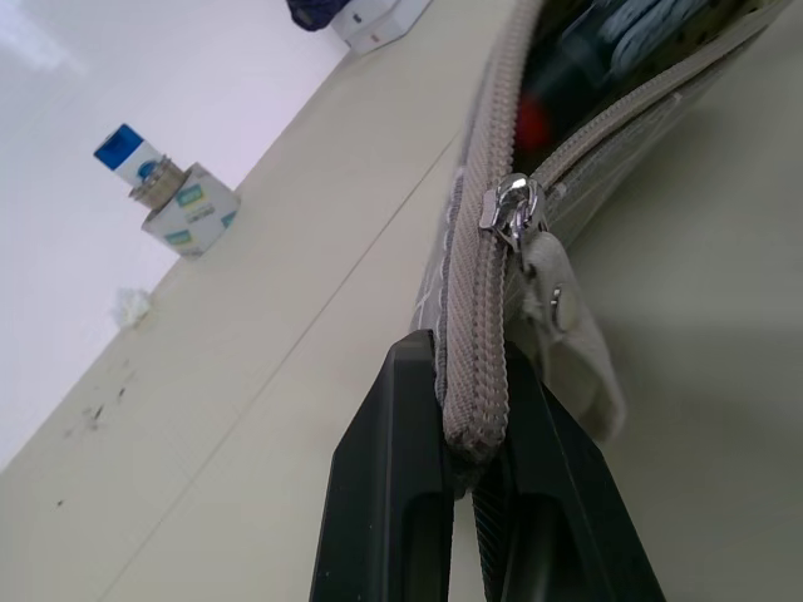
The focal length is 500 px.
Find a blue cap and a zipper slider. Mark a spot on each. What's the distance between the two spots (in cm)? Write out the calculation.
Blue cap: pixel (121, 144), depth ~ 47.7 cm
Zipper slider: pixel (515, 203), depth ~ 7.4 cm
Offset across the image ~ 32.2 cm
Depth offset = 47.7 - 7.4 = 40.3 cm
Distance = sqrt(offset across the image**2 + depth offset**2) = sqrt(32.2**2 + 40.3**2) = 51.6 cm
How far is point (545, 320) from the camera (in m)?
0.083
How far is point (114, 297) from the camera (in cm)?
54.1
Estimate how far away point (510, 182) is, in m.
0.075
